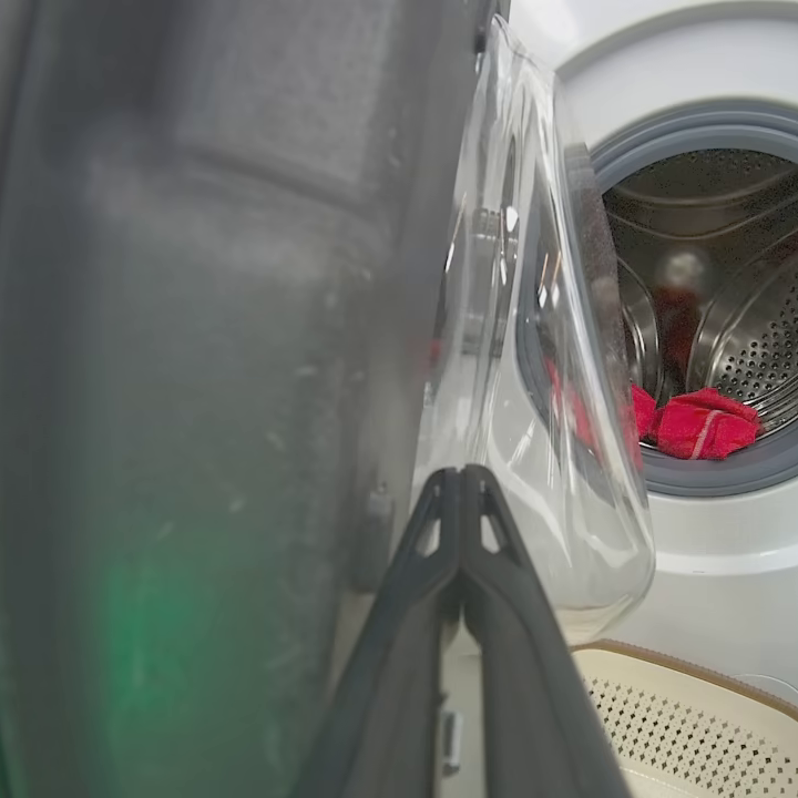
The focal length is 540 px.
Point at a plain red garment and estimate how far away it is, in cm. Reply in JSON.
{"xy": [705, 422], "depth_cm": 54.4}
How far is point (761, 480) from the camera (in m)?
0.483
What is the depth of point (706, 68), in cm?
38.0
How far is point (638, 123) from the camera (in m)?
0.406
